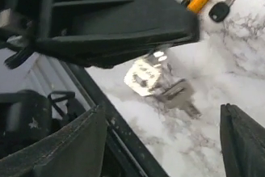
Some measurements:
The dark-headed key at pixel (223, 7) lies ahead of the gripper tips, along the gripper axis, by 9.8 in.
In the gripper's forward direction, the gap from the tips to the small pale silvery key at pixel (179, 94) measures 6.5 in.
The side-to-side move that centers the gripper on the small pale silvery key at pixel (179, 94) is 0.4 in right.
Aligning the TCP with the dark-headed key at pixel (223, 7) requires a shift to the right.
